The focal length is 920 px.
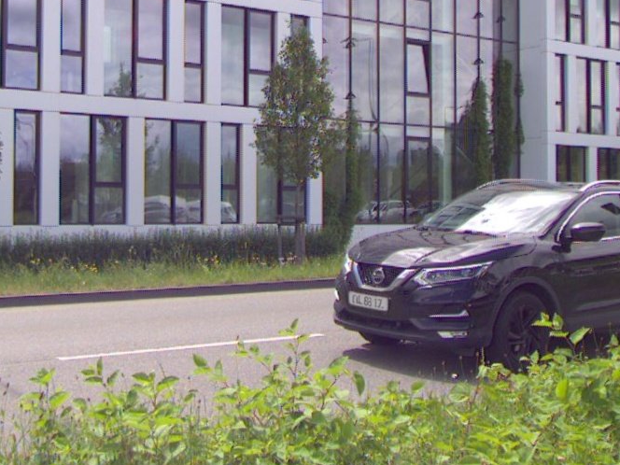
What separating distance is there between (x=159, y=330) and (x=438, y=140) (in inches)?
1123

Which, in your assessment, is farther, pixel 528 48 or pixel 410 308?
pixel 528 48

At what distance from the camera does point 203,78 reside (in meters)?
27.5

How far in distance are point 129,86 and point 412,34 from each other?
434 inches

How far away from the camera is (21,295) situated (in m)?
11.3

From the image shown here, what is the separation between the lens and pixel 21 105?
23.6 metres

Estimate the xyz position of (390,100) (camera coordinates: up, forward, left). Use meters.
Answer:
(5.32, 39.32, -3.25)

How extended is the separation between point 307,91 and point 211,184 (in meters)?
5.68

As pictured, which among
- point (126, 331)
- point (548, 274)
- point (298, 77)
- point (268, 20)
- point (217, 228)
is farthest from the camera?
point (268, 20)

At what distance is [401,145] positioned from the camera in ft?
115

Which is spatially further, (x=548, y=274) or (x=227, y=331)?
(x=227, y=331)

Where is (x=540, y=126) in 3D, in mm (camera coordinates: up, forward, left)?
(4058, 38177, -8881)

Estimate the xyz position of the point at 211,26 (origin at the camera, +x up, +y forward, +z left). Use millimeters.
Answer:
(5995, 27566, 2992)

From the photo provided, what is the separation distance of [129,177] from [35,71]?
4009mm

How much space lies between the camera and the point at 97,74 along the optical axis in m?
25.0

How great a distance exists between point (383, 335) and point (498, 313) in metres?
1.46

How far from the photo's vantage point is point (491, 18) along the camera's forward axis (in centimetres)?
3972

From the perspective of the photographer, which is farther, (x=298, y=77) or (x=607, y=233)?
(x=298, y=77)

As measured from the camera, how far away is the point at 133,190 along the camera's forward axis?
1021 inches

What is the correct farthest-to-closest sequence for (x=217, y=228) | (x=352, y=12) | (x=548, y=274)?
(x=352, y=12) → (x=217, y=228) → (x=548, y=274)

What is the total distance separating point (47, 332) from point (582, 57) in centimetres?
3494

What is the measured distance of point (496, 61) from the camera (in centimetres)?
3809

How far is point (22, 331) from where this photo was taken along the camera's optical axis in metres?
8.87
